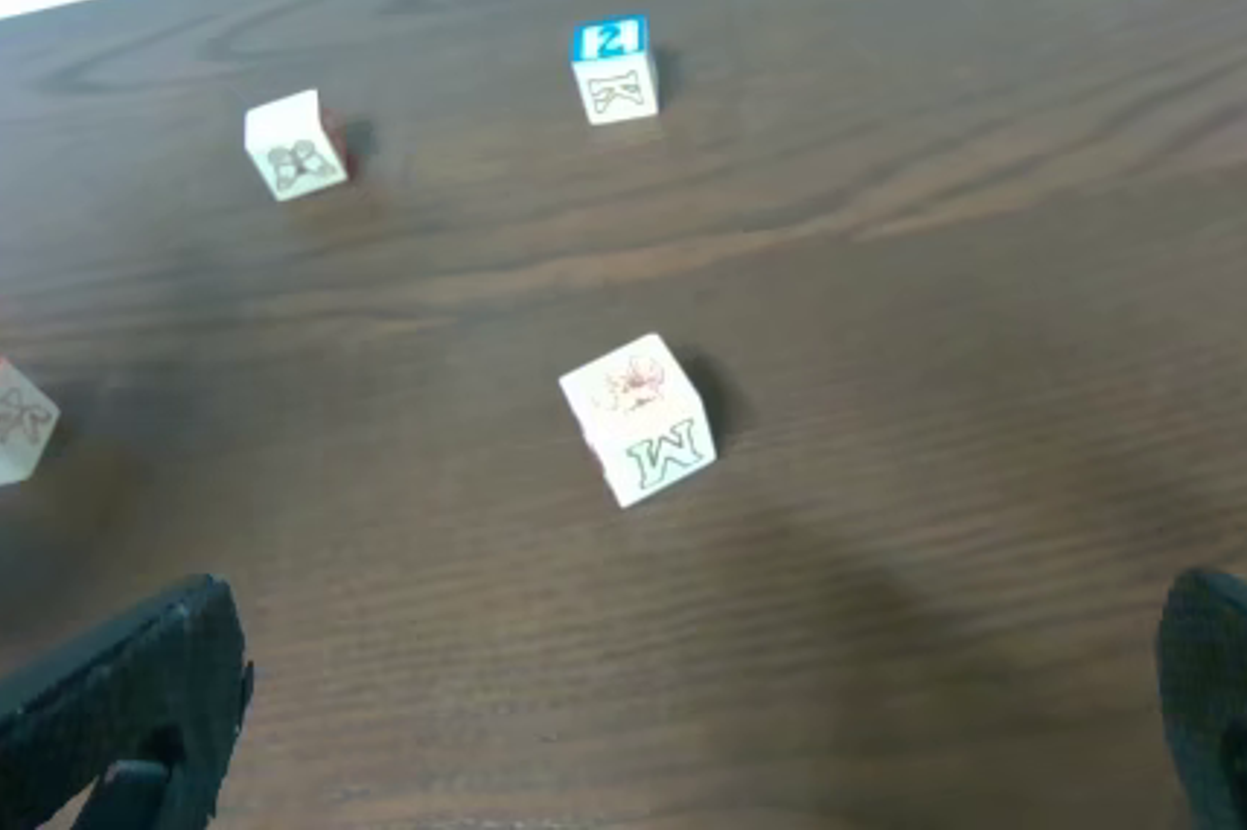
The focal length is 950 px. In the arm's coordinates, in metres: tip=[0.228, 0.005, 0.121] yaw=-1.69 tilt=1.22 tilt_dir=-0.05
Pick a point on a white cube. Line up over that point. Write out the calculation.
White cube: at (616, 71)
Where the gripper would land: below the image
Offset right in the image ≈ -0.050 m
Offset up in the image ≈ 0.285 m
Image right, in the arm's axes = (cos(yaw), sin(yaw)) = (cos(-1.69), sin(-1.69)) = (-0.119, -0.993)
Image up, in the arm's axes = (-sin(yaw), cos(yaw)) = (0.993, -0.119)
Move = offset right × image right + offset up × image up = -0.050 × (-0.119, -0.993) + 0.285 × (0.993, -0.119) = (0.289, 0.016) m
Target = tip + move = (0.228, 0.005) + (0.289, 0.016) = (0.517, 0.021) m
Length of the move = √(0.289² + 0.016²) = 0.289 m
Lined up before moving (within 0.02 m)? 0.289 ≥ 0.02, so no
